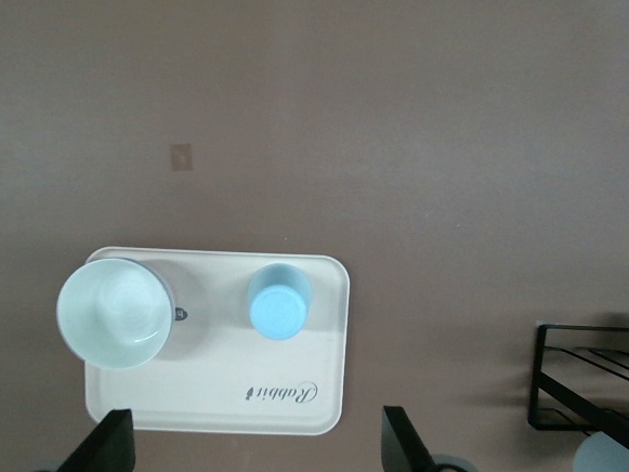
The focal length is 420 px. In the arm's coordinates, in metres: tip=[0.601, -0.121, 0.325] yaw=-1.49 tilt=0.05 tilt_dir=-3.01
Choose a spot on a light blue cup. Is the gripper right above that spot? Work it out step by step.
Light blue cup: at (278, 289)
Where the gripper would land: (274, 285)
Error right in the image ≈ 0.004 m
Error up in the image ≈ -0.003 m
Image right, in the arm's axes = (cos(yaw), sin(yaw)) = (cos(-1.49), sin(-1.49)) = (0.081, -0.997)
Image up, in the arm's axes = (-sin(yaw), cos(yaw)) = (0.997, 0.081)
Move = error right × image right + error up × image up = 0.004 × (0.081, -0.997) + (-0.003) × (0.997, 0.081) = (-0.003, -0.004) m
Target = tip + move = (0.601, -0.121) + (-0.003, -0.004) = (0.598, -0.125) m
Length of the move = √((-0.003)² + (-0.004)²) = 0.005 m
Lined up (within 0.02 m)? 0.005 < 0.02, so yes
